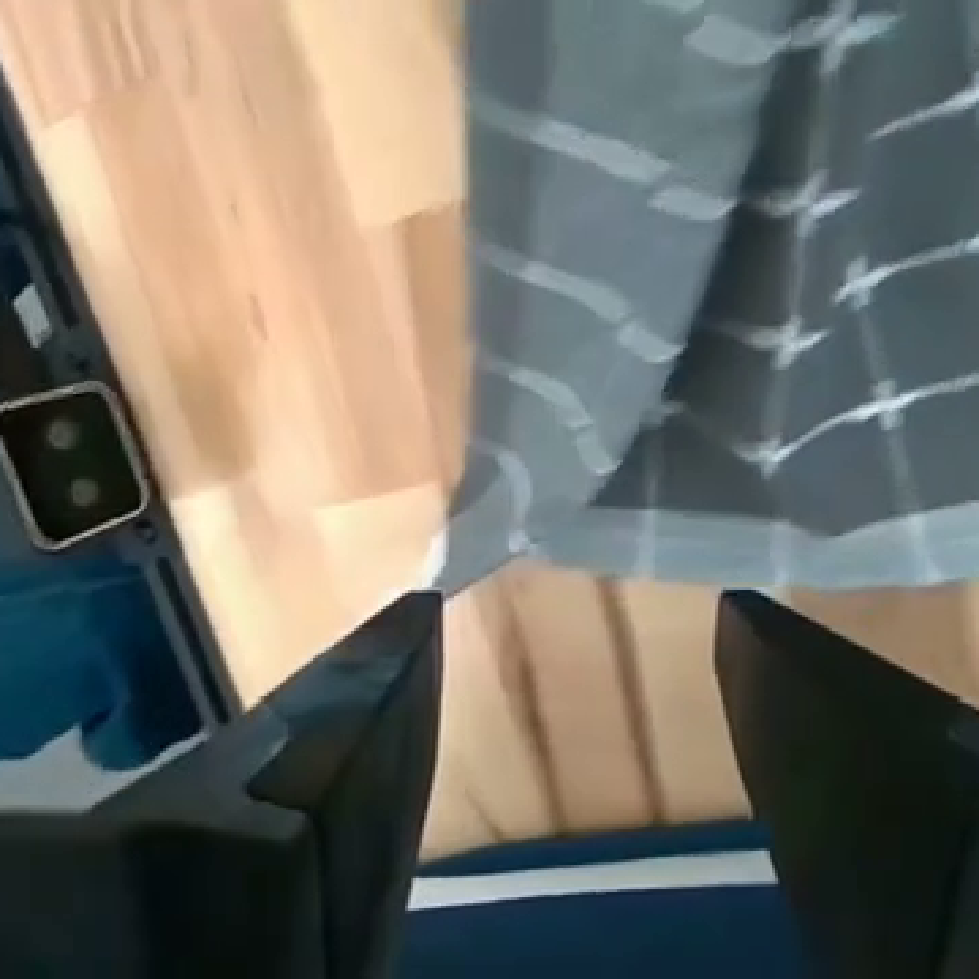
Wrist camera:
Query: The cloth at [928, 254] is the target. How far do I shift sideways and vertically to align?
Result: 3.2 inches to the right / 1.5 inches up.
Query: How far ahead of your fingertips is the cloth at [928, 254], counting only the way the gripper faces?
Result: 4.0 inches.
